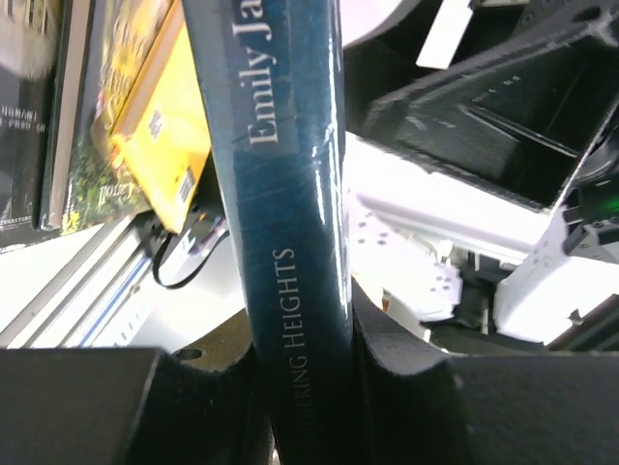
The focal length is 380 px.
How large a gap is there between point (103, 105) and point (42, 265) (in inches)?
4.69

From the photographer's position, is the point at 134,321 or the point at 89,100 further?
the point at 134,321

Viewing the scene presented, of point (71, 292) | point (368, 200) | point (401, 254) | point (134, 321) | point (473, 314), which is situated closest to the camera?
point (71, 292)

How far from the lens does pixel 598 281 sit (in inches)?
12.31

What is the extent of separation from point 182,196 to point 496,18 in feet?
0.849

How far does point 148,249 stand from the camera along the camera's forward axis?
35.4cm

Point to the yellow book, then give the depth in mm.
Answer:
(160, 127), 243 mm

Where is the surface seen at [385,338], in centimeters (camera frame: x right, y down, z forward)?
(1.6, 2.3, 8.4)

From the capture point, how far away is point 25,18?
150 millimetres

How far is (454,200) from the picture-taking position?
27.87 inches

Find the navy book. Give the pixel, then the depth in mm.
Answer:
[291, 194], 67 mm

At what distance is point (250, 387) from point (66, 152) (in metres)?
0.164

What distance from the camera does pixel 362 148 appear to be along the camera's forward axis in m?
0.679

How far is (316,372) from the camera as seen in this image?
0.082 m

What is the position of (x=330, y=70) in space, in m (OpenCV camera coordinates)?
(0.002, -0.026, 0.061)

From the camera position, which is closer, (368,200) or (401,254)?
(401,254)

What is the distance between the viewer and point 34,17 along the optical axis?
0.506ft

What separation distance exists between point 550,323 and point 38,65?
1.508 feet

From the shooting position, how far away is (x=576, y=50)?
133 mm
